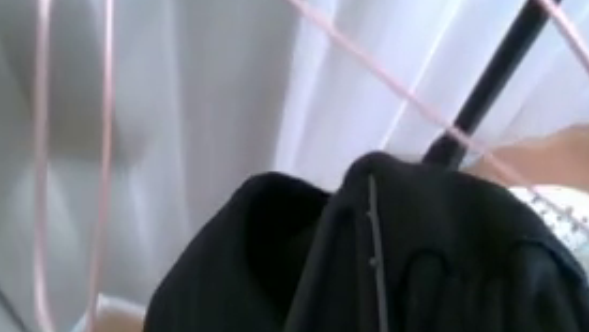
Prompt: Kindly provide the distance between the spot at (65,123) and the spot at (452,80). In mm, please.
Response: 612 mm

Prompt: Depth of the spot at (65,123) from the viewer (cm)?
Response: 80.7 cm

